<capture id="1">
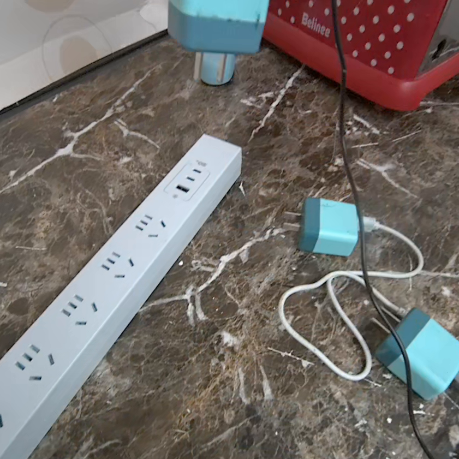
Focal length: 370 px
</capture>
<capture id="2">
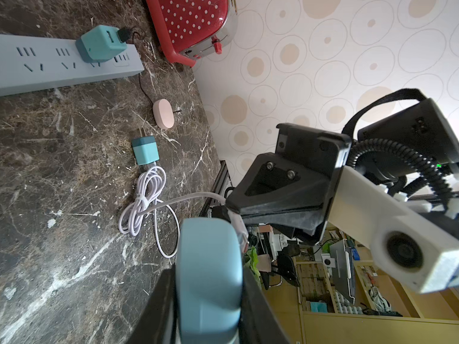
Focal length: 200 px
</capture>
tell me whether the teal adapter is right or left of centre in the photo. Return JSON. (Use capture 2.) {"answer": "left"}
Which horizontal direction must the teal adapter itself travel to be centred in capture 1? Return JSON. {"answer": "left"}
